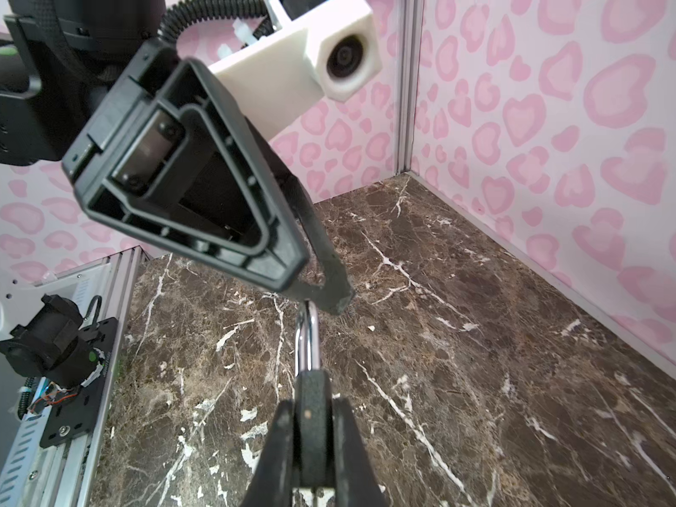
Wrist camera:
- depth of point (339, 227): 25.2 in
- Distance (point (23, 74), point (288, 107)): 6.2 in
- point (101, 175) camera distance: 3.6 in
